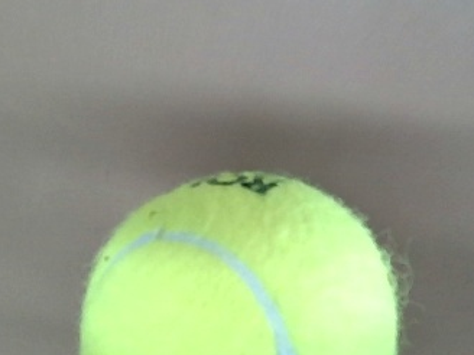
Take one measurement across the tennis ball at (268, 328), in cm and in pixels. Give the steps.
Real size ≈ 6.5 cm
Edges: (81, 328), (398, 328)
Size in the image = 398 - 81 = 317 px
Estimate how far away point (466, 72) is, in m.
0.219
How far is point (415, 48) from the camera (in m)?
0.218
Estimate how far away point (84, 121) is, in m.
0.230
